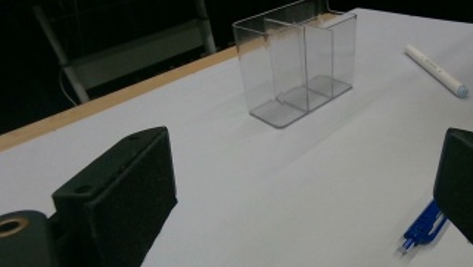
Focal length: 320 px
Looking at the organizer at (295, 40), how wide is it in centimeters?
12.5 cm.
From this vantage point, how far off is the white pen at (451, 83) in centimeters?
36.1 cm.
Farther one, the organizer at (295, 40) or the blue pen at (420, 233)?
The organizer.
